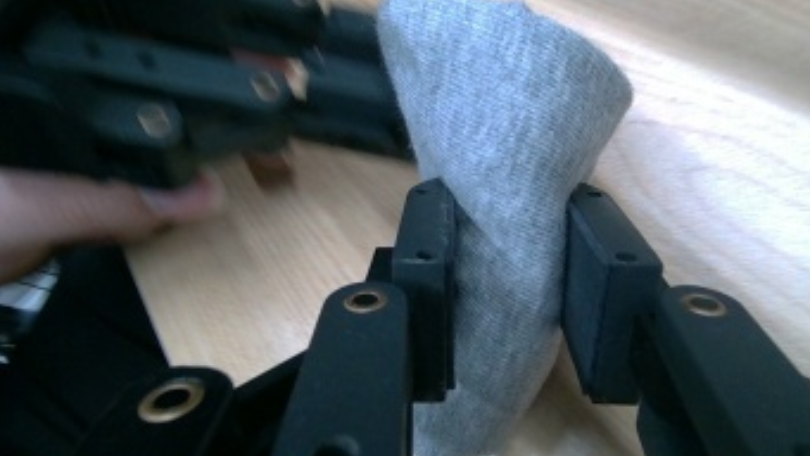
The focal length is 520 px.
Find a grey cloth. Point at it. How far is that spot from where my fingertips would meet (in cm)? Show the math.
Where the fingertips would meet: at (503, 234), depth ≈ 11.2 cm
Grey cloth: at (507, 157), depth ≈ 8.4 cm
Ahead = object depth − fingertip depth = 8.4 − 11.2 = -2.8 cm
Right of the fingertips ≈ -0.2 cm
Down from the fingertips ≈ -1.4 cm
Distance = √(ahead² + right² + down²) = √((-2.8)² + (-0.2)² + (-1.4)²) = 3.1 cm
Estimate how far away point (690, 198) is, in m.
0.118
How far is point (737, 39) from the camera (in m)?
0.129
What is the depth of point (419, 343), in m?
0.074
